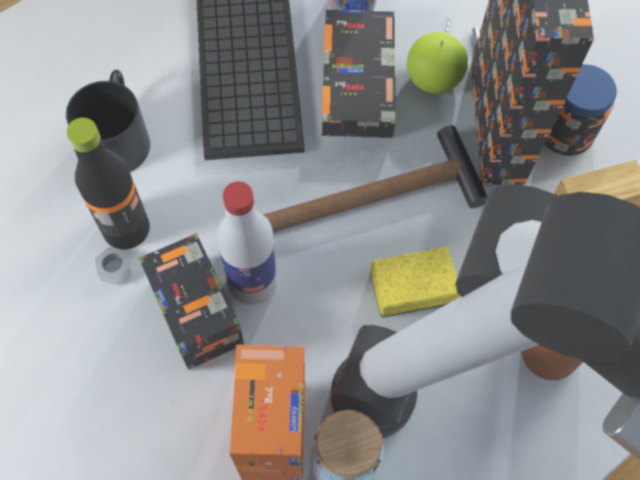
> Which has the lower depth value, the box at (268, 412) or the mug at (113, 117)?
The box
> What's the camera depth reading for the hammer at (392, 186)?
1086mm
> Does the jar at (583, 112) fall at a range of less than 2000mm from the camera?
Yep
> Camera distance of pixel (225, 17)?
1200mm
> Straight-line distance, the box at (268, 412) to the hammer at (392, 186)?
371mm
